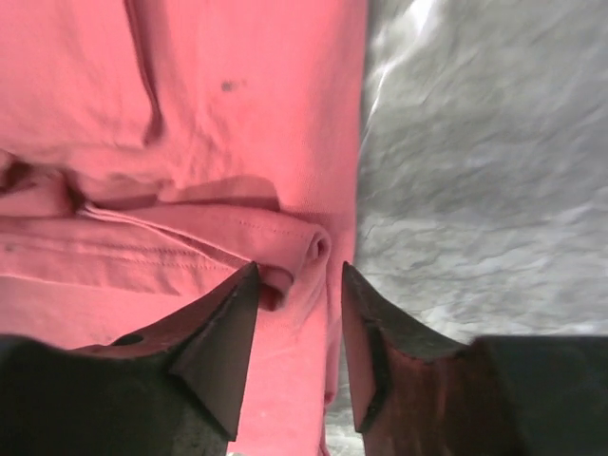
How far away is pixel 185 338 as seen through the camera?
7.5 cm

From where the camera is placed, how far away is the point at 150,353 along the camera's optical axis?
0.060m

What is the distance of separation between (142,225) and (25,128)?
67 millimetres

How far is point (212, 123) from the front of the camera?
0.157 meters

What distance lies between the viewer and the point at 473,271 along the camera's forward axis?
0.179 meters

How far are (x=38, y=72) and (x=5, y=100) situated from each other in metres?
0.022

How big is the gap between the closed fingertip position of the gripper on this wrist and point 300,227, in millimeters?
19

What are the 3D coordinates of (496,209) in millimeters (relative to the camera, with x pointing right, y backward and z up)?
(81, -163, 7)

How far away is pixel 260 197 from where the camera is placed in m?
0.167

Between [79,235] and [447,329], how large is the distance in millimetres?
190

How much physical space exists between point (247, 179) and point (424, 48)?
88 millimetres

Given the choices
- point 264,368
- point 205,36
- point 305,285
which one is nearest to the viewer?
point 205,36

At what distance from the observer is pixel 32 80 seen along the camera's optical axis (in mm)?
156

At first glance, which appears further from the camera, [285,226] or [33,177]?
[33,177]

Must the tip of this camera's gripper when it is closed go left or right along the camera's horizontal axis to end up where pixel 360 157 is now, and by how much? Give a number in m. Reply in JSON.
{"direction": "right", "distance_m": 0.026}

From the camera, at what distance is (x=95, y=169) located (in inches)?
6.81

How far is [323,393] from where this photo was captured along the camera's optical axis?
208 millimetres

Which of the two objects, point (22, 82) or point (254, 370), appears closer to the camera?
point (22, 82)

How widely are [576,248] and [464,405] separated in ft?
0.544

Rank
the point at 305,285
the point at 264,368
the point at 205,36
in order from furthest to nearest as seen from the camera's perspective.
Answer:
the point at 264,368 > the point at 305,285 > the point at 205,36

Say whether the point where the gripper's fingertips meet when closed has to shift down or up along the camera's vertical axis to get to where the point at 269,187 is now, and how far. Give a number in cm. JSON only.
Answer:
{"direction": "up", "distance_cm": 3.5}

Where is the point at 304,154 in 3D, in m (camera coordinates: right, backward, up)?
(-0.003, -0.149, 0.029)

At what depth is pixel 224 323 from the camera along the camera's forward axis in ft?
0.303

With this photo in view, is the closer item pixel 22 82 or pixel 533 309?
pixel 22 82

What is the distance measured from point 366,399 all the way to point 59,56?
173 millimetres

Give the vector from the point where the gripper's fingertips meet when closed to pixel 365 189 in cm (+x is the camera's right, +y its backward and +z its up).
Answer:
(2.9, -1.9, 3.5)

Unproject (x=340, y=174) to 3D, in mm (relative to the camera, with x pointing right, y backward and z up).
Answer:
(12, -156, 22)
